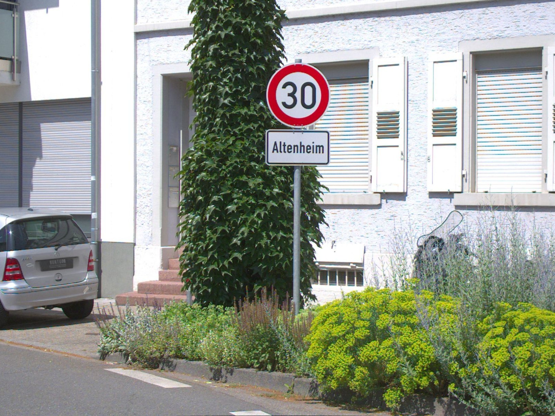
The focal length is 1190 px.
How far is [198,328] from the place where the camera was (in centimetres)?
1163

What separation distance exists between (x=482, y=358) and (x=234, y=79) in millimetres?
4596

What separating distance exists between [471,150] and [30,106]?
8416 millimetres

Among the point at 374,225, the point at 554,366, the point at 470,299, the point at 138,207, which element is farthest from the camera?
the point at 138,207

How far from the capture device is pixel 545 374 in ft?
26.3

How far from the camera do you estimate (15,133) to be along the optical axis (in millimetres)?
20969

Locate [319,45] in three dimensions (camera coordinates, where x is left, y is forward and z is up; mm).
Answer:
(-611, 17342, 2360)

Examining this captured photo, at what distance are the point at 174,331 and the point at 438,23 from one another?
682 centimetres

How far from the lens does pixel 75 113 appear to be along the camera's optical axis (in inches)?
794

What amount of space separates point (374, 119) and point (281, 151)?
6.33m

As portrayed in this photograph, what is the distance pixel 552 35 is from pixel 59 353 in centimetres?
746

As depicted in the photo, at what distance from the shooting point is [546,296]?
9378 mm

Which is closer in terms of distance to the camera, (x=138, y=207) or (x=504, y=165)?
(x=504, y=165)

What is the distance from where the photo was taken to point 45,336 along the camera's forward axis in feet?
48.9

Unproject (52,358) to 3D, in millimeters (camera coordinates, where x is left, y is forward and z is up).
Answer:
(2413, 12714, -1597)

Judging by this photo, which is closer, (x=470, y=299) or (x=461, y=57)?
(x=470, y=299)

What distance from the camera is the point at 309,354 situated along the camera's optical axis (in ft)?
32.5

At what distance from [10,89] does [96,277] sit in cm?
596

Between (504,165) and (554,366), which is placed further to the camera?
(504,165)

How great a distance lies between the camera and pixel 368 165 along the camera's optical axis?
17127 mm

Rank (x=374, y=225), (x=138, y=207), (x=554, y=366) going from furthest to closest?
1. (x=138, y=207)
2. (x=374, y=225)
3. (x=554, y=366)

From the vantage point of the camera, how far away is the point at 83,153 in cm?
2002

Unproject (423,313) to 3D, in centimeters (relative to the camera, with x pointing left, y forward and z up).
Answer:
(-105, 856, -76)
